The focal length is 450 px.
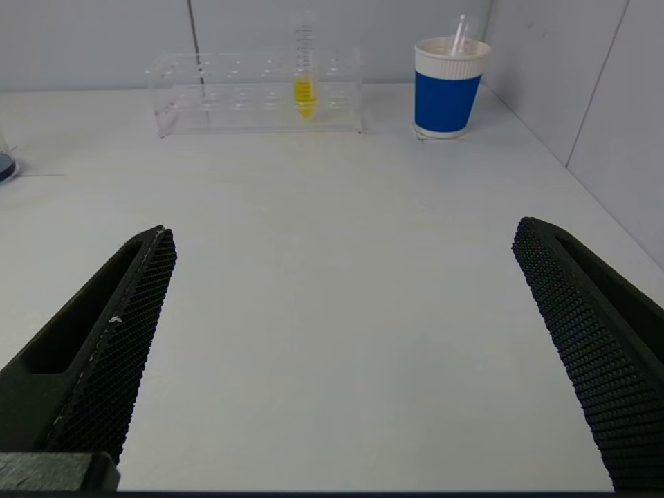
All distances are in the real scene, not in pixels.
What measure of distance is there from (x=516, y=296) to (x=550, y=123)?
0.266 metres

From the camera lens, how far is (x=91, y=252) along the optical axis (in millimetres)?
344

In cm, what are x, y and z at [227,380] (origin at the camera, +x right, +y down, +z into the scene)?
(-6.0, 7.5, 25.4)

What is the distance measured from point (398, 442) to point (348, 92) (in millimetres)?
434

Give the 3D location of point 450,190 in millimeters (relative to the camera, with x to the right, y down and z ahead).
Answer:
(109, -54, 425)

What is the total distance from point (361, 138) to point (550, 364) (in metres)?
0.325

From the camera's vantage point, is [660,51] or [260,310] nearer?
[260,310]

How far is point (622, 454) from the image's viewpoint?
0.270 ft

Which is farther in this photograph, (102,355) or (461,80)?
(461,80)

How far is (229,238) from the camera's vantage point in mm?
361

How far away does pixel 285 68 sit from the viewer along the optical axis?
0.653 meters

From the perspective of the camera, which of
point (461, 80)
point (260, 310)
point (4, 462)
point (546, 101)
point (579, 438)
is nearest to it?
point (4, 462)

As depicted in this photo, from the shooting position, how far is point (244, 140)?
508 millimetres

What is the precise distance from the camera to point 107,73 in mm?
643

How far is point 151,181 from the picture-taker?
1.418ft

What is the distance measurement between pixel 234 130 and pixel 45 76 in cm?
34.4

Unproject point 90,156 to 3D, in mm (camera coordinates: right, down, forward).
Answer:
(-262, -100, 475)

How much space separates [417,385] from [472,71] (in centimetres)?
34.4

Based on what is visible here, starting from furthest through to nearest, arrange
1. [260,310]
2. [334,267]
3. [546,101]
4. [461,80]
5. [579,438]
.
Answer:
1. [546,101]
2. [461,80]
3. [334,267]
4. [260,310]
5. [579,438]

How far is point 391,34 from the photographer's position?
0.634 metres

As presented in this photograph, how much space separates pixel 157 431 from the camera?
0.228 metres

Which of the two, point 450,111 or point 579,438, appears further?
point 450,111

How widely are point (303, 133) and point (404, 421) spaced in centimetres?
37.1
